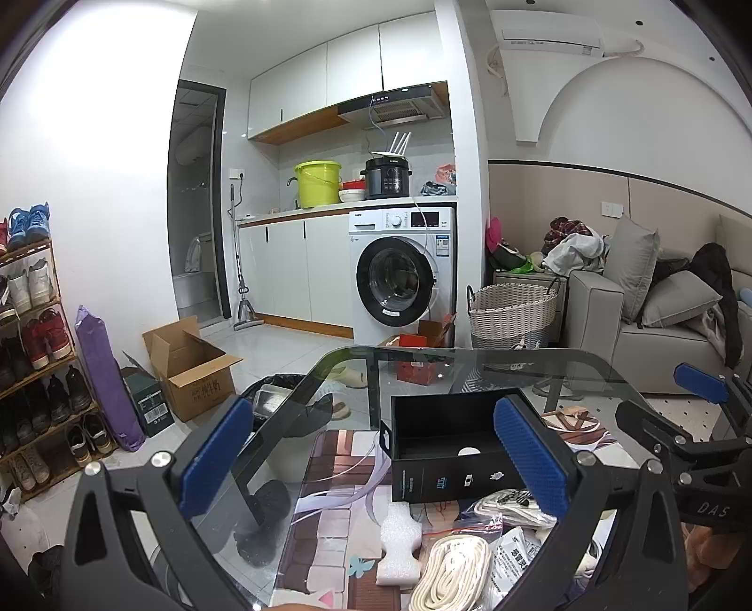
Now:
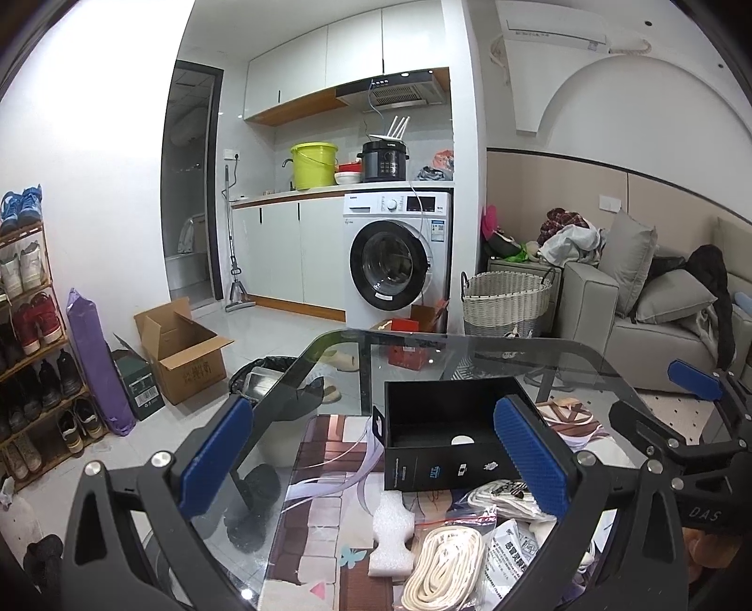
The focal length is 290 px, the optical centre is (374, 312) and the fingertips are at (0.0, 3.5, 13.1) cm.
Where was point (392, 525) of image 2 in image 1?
[400, 535]
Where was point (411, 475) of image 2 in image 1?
[419, 486]
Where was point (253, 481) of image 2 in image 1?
[263, 495]
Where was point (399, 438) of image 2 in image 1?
[406, 451]
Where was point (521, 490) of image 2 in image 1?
[527, 498]
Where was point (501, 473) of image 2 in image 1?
[507, 482]
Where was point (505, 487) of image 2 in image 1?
[511, 496]
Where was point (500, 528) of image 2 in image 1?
[506, 536]
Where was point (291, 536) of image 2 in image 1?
[300, 547]
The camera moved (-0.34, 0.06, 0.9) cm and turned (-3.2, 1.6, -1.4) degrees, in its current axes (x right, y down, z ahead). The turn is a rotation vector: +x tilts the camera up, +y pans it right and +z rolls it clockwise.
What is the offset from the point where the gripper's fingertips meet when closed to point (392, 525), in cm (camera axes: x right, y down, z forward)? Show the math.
Match in image 1: (400, 535)
Lens distortion: too large to triangulate
Depth by eye ~ 21.9 cm
Right of the camera ~ 1.8 cm
Down from the camera ~ 20.2 cm
From the fingertips = (right, down, depth) - fingertips = (1.8, 20.2, 21.9) - (0.0, 3.5, 13.1) = (1.8, 16.7, 8.8) cm
Between the fingers? no
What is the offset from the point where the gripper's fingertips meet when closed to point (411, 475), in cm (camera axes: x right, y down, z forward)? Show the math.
Match in image 1: (419, 486)
Lens distortion: too large to triangulate
Depth by eye ~ 25.4 cm
Right of the camera ~ 3.8 cm
Down from the camera ~ 16.2 cm
From the fingertips = (right, down, depth) - fingertips = (3.8, 16.2, 25.4) - (0.0, 3.5, 13.1) = (3.8, 12.7, 12.3) cm
Between the fingers? no
